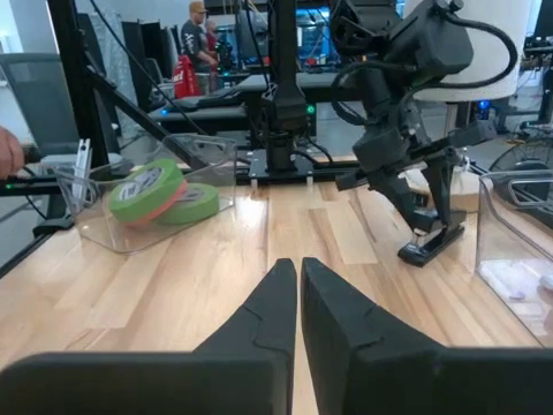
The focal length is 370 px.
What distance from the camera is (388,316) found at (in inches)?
2.76

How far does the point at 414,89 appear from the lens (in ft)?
1.338

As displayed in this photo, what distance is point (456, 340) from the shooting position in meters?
0.331

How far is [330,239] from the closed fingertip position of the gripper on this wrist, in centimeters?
41.5

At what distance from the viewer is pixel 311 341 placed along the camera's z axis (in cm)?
8.8

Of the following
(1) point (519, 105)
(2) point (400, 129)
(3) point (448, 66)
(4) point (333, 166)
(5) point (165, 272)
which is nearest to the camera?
(3) point (448, 66)

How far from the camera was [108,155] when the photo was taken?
0.733 m

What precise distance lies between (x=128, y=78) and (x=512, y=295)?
583.0 cm

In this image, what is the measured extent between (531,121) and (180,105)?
4605 mm

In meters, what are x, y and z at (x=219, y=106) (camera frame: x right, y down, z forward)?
(-0.205, -0.359, 1.327)

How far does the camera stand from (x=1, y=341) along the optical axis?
34.6 centimetres

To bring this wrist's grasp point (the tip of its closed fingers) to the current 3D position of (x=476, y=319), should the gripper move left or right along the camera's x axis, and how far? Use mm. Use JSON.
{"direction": "right", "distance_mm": 181}

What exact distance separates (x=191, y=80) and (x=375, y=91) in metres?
4.121

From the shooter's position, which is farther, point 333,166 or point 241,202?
point 333,166

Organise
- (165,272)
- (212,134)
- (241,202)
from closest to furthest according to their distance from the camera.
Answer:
(165,272) → (241,202) → (212,134)

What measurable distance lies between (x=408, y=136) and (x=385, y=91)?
0.059 m

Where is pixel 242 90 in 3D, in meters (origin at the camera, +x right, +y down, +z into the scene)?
(-0.110, -0.376, 1.201)

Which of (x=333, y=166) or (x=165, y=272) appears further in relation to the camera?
(x=333, y=166)

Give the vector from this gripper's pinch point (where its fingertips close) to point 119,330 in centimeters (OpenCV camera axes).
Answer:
(-16.1, 10.1, 24.9)

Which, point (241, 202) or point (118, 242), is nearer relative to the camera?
point (118, 242)

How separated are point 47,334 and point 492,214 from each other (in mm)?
464

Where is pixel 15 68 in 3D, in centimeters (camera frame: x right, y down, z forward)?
(-111.0, -59.1, 153.7)

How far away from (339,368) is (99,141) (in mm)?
747

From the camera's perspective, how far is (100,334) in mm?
352

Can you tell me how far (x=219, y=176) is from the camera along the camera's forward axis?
62.5cm

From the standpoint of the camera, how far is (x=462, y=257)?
17.99 inches

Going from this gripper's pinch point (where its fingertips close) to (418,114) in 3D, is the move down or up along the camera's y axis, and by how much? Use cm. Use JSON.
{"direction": "up", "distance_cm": 12.5}
